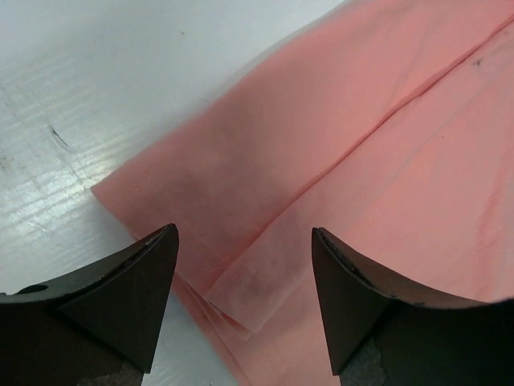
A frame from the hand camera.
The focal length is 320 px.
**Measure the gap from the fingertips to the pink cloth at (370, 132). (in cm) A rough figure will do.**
11 cm.

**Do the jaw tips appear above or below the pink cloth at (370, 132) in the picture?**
Below.

